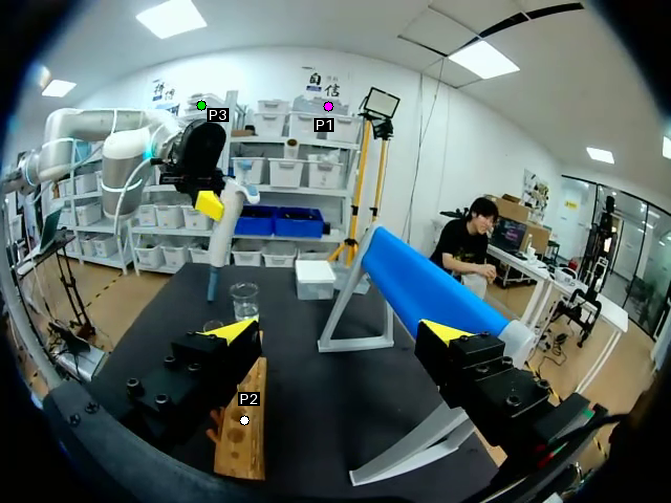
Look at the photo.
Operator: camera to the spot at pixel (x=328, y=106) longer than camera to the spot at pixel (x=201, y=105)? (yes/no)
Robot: Yes.
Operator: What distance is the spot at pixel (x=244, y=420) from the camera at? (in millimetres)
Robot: 174 mm.
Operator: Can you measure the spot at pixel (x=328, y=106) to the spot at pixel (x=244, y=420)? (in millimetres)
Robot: 2504 mm.
